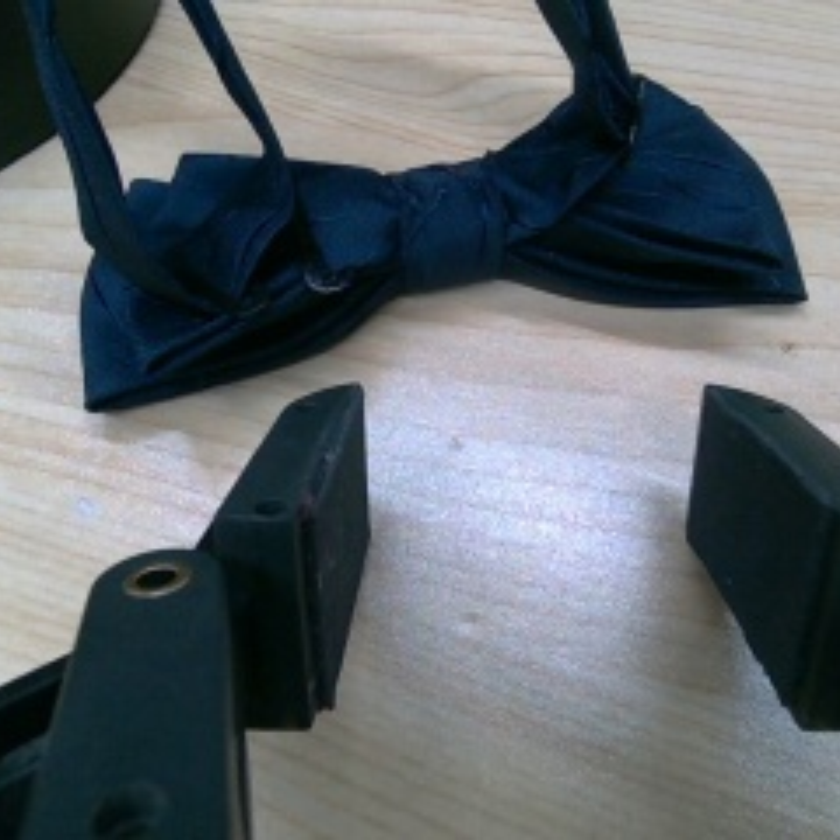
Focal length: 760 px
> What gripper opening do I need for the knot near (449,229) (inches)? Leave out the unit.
0.6
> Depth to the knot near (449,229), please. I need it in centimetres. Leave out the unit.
11.9
